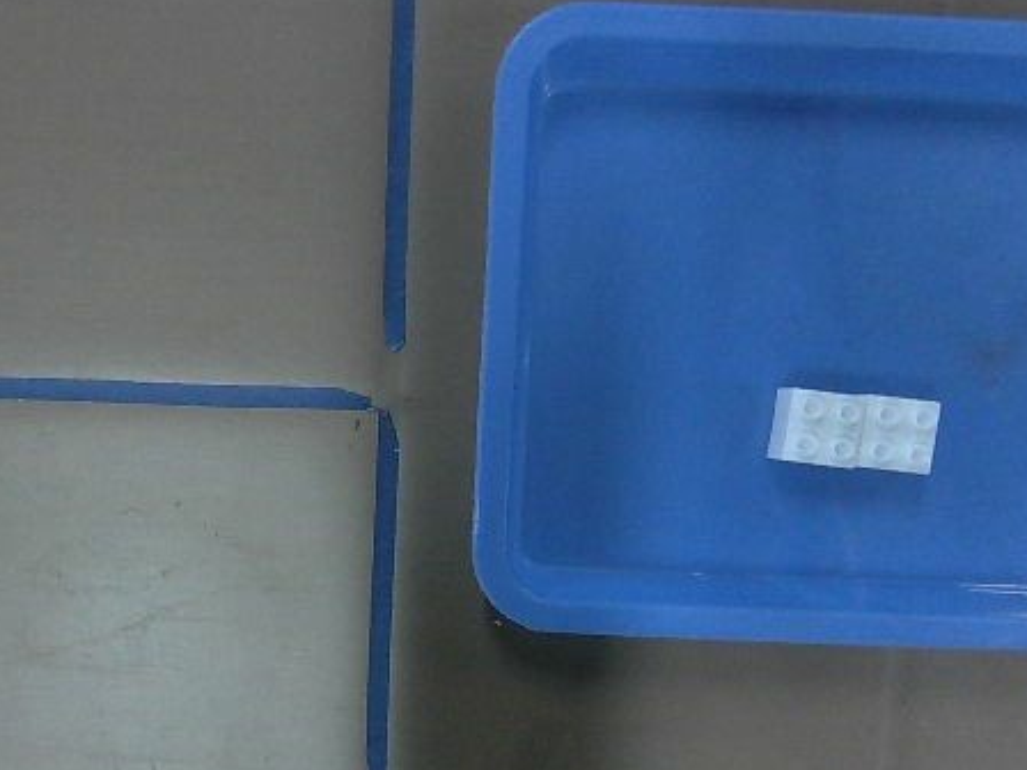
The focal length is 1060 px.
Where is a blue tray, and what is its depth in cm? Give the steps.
Location: (748, 202)
Opposite edges: (776, 638), (799, 12)
Size in pixels = √((799 − 776)² + (638 − 12)²) = 626 px
Physical size ≈ 26.3 cm
Depth = focal length × physical size ÷ size in pixels = 1060 × 26.3 ÷ 626 = 44.5 cm
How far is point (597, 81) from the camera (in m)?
0.47
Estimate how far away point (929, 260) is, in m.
0.48
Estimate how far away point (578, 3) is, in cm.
46.7
